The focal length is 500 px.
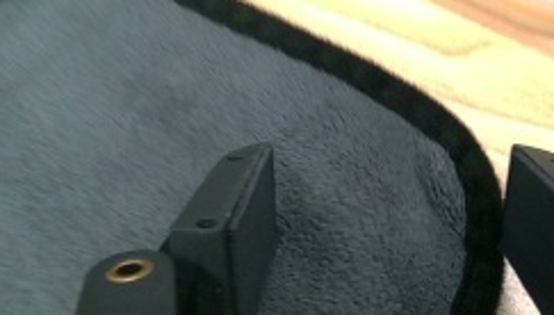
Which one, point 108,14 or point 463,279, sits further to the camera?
point 108,14

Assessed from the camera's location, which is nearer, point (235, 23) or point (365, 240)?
point (365, 240)

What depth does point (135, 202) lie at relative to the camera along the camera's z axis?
10.7 cm

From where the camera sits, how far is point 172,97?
0.408 feet

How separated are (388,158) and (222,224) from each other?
4.5cm

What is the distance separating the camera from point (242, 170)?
89mm

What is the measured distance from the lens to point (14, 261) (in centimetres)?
10.5

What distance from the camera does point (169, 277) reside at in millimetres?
66

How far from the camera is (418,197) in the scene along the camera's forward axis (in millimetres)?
98

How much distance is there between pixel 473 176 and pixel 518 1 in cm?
6.6

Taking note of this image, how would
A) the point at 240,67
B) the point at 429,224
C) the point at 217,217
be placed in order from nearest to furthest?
the point at 217,217 < the point at 429,224 < the point at 240,67

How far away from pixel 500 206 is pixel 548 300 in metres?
0.02

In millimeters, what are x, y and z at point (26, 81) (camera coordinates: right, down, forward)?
(-60, -19, 131)

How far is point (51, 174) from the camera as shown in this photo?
11.3cm

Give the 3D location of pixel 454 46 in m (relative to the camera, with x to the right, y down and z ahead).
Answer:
(0.052, -0.032, 0.138)

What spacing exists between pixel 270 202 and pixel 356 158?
0.02 m

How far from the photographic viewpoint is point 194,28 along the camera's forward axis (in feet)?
0.45
